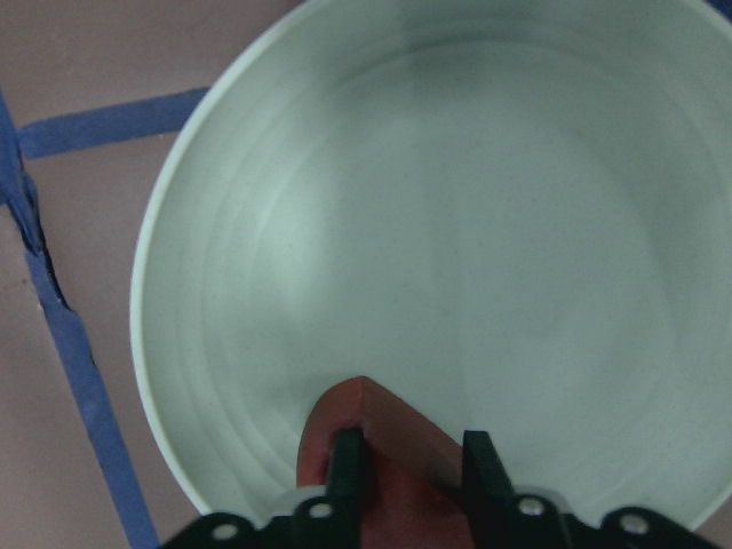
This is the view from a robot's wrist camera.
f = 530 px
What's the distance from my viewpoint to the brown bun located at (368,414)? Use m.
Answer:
0.164
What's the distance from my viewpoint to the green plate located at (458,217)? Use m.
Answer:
0.175
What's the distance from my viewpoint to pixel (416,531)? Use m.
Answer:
0.135
